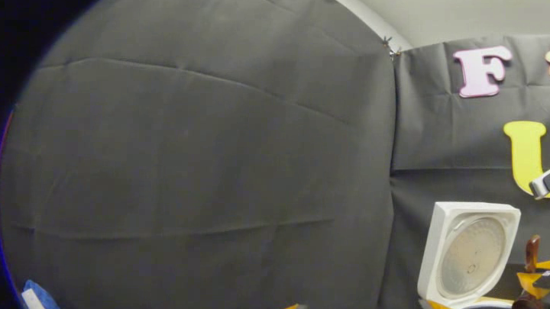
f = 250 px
**is the surface at [525, 227] more distant from the lens than the surface at [507, 92]**
no

**How far do you reckon the surface at [525, 227] is from the surface at [308, 96], in centimeters?**
That's roughly 94.0 centimetres.

**Which is closer to the camera if you compare the surface at [482, 288] and the surface at [308, 96]?**
The surface at [482, 288], it seems.

**For this image, determine the depth of the surface at [431, 138]. (Unit: centimeters)**
Looks like 92.2 centimetres.

